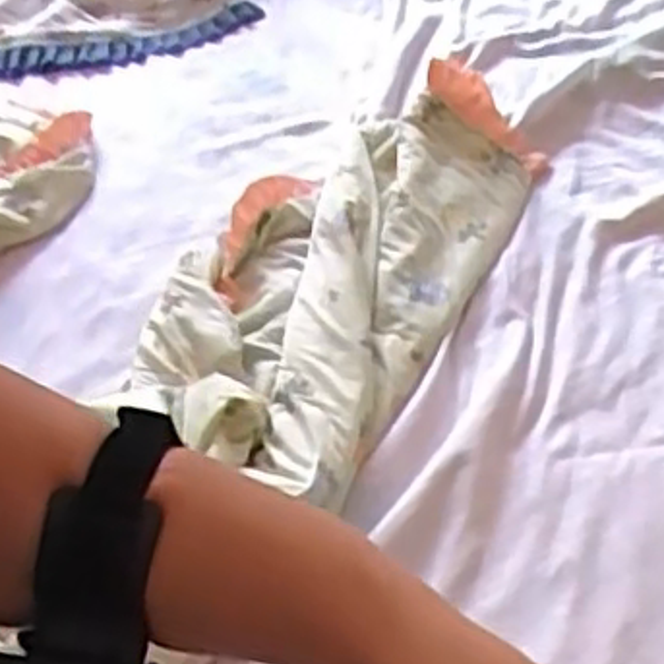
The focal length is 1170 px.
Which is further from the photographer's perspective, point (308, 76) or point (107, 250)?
point (308, 76)

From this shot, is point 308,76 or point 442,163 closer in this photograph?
point 442,163

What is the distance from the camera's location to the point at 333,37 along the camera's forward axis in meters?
1.388

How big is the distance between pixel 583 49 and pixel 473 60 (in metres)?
0.121

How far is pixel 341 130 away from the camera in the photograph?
120.2 centimetres

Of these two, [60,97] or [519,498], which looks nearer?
[519,498]

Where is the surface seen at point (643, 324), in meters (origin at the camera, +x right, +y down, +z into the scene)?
(0.270, -0.007, 1.007)

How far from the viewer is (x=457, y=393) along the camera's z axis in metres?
0.980

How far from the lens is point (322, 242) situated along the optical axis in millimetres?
1060

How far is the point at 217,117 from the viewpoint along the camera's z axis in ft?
4.121

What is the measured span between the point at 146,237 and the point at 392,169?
24.4 centimetres

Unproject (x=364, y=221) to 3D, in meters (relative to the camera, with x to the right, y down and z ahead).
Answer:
(0.030, -0.100, 1.052)

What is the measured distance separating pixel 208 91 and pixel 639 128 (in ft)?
1.566

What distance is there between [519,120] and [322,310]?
31.6 cm

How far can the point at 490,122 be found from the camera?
113.9 cm

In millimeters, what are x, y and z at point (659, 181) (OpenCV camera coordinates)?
(314, -145, 1105)

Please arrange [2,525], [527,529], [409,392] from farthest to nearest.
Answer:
[409,392] → [527,529] → [2,525]

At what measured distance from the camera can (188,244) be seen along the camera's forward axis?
3.593 ft

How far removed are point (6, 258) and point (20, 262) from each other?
15 millimetres

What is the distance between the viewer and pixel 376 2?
4.483 feet

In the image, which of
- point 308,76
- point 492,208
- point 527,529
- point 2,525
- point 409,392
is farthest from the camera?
point 308,76

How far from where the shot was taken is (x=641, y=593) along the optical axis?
2.731ft

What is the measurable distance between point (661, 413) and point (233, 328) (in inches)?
14.18
